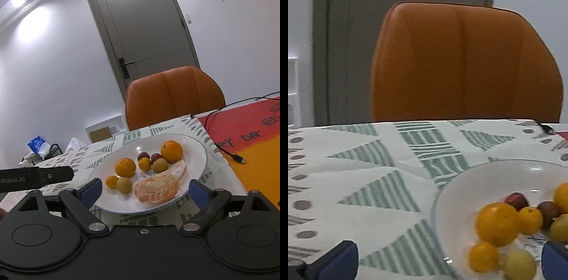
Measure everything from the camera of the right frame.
Q1. distance from camera to point <352, 202>?
A1. 32.3 centimetres

Q2. What's the distance to point <417, 88> from the camera position?
A2. 69.4 centimetres

Q3. What's the distance between point <327, 246> and the yellow-green fruit at <520, 265>?
A3. 15.6 centimetres

Q4. The orange chair at <464, 59> and the yellow-green fruit at <520, 265>: which one is nearer to the camera?
A4. The yellow-green fruit

Q5. Which is at a greater distance from the camera, point <484, 59> or point <409, 203>?
A5. Point <484, 59>

Q6. Could you estimate how far point <539, 44> is from the camera?
A6. 79.0 centimetres

Q7. Compute the depth of point <327, 246> in camera coordinates.
A7. 26.7 centimetres

